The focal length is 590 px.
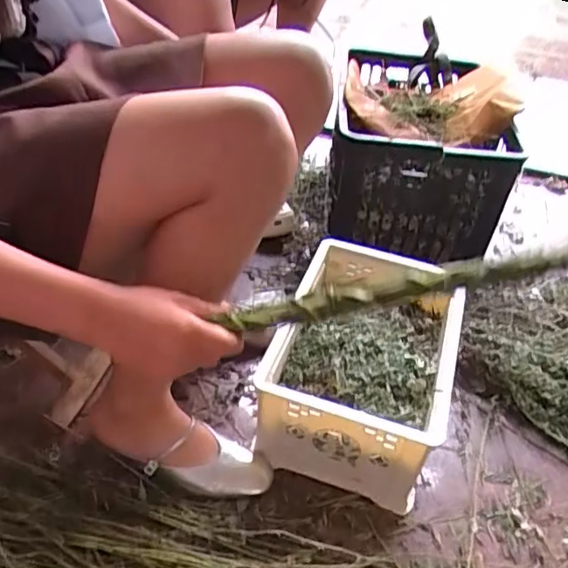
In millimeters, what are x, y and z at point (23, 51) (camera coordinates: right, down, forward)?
(-286, -255, 642)

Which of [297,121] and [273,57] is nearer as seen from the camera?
[273,57]

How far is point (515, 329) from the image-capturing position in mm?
1007

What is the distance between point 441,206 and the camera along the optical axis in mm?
1121

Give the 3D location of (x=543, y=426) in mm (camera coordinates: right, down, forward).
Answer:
(397, 217, 896)

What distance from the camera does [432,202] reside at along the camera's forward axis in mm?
1112

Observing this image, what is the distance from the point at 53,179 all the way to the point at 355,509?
0.550 meters

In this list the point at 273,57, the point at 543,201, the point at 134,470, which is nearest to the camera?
the point at 273,57

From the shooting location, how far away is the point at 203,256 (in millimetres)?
605

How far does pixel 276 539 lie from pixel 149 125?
514mm

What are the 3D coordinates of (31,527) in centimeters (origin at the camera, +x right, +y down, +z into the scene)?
(-28.1, 27.2, 65.5)

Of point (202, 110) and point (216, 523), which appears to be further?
point (216, 523)

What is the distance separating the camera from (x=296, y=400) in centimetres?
71.6

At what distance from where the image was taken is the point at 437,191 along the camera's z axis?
43.11 inches

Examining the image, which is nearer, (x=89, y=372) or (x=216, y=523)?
(x=216, y=523)

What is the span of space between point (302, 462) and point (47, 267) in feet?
1.495

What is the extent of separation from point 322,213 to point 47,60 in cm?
72.9

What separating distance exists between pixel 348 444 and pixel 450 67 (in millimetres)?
1032

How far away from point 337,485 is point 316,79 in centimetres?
53.7

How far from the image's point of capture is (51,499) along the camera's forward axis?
73.6 centimetres

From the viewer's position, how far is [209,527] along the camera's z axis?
727 millimetres

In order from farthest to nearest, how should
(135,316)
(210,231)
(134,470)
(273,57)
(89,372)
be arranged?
1. (89,372)
2. (134,470)
3. (273,57)
4. (210,231)
5. (135,316)

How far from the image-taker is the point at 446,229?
3.835 ft
